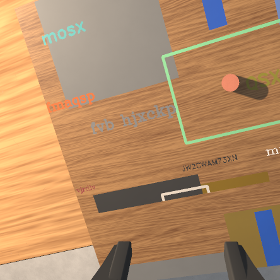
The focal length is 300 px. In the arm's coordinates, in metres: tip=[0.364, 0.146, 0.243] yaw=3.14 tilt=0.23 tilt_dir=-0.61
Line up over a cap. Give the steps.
Cap: at (230, 83)
Spot straight below the gripper: (213, 142)
Error right in the image ≈ 0.020 m
Error up in the image ≈ 0.077 m
Image right, in the arm's axes = (cos(yaw), sin(yaw)) = (cos(3.14), sin(3.14)) = (-1.000, 0.002)
Image up, in the arm's axes = (-sin(yaw), cos(yaw)) = (-0.002, -1.000)
Move = error right × image right + error up × image up = 0.020 × (-1.000, 0.002) + 0.077 × (-0.002, -1.000) = (-0.020, -0.077) m
New position = tip + move = (0.364, 0.146) + (-0.020, -0.077) = (0.344, 0.069) m
Distance to move = √((-0.020)² + (-0.077)²) = 0.080 m
Already lined up (within 0.02 m)? 0.080 ≥ 0.02, so no
